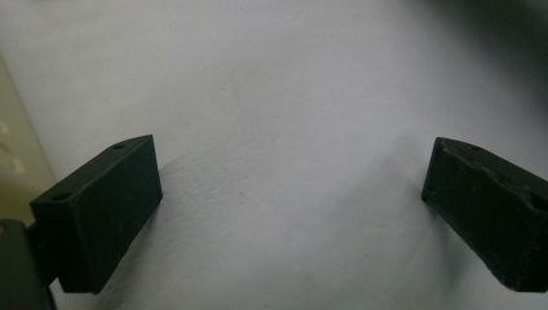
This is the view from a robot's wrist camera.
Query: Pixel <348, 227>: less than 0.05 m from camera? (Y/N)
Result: N
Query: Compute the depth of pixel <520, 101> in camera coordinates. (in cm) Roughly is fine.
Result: 12 cm
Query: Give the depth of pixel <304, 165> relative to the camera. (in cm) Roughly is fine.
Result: 10 cm
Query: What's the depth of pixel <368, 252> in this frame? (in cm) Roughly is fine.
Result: 9 cm
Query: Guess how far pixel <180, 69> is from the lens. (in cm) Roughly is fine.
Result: 12 cm
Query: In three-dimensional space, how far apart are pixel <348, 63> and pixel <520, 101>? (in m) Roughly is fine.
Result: 0.07 m
